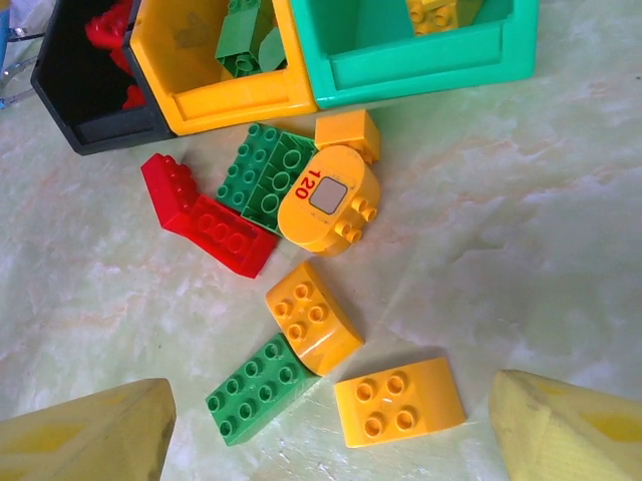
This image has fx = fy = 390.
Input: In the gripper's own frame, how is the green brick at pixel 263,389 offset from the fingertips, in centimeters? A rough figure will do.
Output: Left 4 cm, down 9 cm and forward 9 cm.
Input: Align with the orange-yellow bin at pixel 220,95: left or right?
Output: Left.
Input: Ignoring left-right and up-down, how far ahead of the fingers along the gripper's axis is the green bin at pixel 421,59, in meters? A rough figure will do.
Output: 0.16 m.
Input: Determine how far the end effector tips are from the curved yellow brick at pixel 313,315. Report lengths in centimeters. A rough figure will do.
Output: 12 cm.
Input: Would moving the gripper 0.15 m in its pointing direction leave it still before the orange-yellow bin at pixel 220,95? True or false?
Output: True.
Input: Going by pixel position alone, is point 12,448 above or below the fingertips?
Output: Below.
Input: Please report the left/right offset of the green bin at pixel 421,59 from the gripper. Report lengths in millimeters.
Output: Right 51 mm.
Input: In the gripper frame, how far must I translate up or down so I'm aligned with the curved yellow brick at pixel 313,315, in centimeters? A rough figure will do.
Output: Down 6 cm.
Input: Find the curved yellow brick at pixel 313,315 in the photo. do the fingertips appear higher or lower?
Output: Lower.
